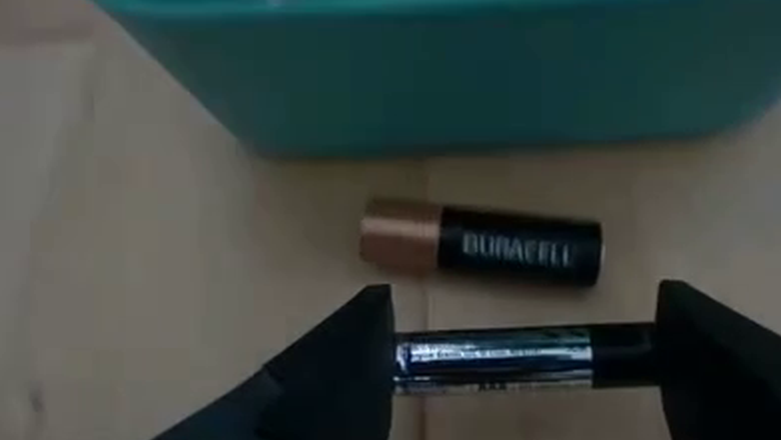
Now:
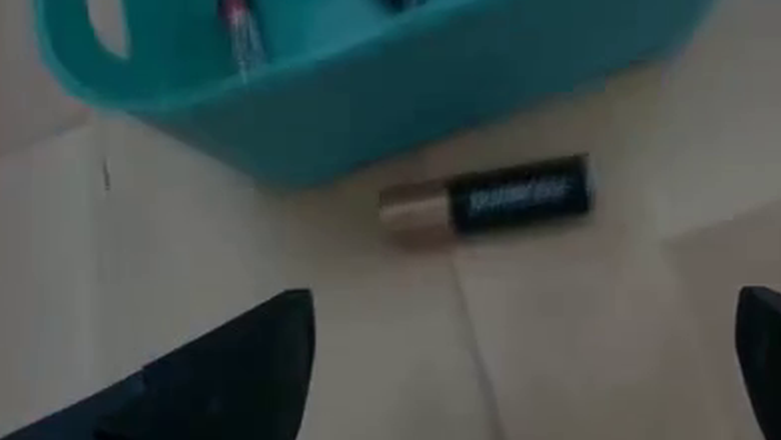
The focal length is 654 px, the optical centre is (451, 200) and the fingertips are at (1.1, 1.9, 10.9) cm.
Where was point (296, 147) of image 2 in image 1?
[289, 113]
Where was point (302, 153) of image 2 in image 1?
[294, 123]
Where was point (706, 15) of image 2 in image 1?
[773, 107]
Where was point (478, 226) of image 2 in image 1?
[465, 266]
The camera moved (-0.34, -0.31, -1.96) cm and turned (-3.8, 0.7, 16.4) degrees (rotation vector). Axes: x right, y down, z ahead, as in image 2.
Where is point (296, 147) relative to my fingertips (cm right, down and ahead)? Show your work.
In image 1: (289, 113)
Lens distortion: small
Corrected for the turn = (289, 113) rotated by (3.8, -0.7, -16.4) degrees = (255, 120)
Parallax in x = 255 - 296 = -41 px
Pixels from centre = 255 - 451 = -196 px
Depth = (focal length × move right - pixels from centre × move ahead) / parallax = (654 × (-0.34) - (-196) × (-1.96)) / (-41) = (-222.36 - 384.16) / (-41) = -606.52 / (-41) = 14.8 cm
Right of the camera = (x - centre x) × depth / focal length = (296 - 451) × 14.8 / 654 = -3.5 cm
Down from the camera = (y - centre y) × depth / focal length = (147 - 200) × 14.8 / 654 = -1.2 cm
From the fingertips = (right, down, depth) - fingertips = (-3.5, -1.2, 14.8) - (1.1, 1.9, 10.9) = (-4.6, -3.1, 3.9) cm
Would the fingertips close on that exact spot? no
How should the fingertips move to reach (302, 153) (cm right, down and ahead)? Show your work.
In image 1: (294, 123)
Lens distortion: small
Corrected for the turn = (294, 123) rotated by (3.8, -0.7, -16.4) degrees = (263, 128)
Parallax in x = 263 - 302 = -39 px
Pixels from centre = 263 - 451 = -188 px
Depth = (focal length × move right - pixels from centre × move ahead) / parallax = (654 × (-0.34) - (-188) × (-1.96)) / (-39) = (-222.36 - 368.48) / (-39) = -590.84 / (-39) = 15.1 cm
Right of the camera = (x - centre x) × depth / focal length = (302 - 451) × 15.1 / 654 = -3.4 cm
Down from the camera = (y - centre y) × depth / focal length = (153 - 200) × 15.1 / 654 = -1.1 cm
From the fingertips = (right, down, depth) - fingertips = (-3.4, -1.1, 15.1) - (1.1, 1.9, 10.9) = (-4.5, -3.0, 4.2) cm
Would the fingertips close on that exact spot? no
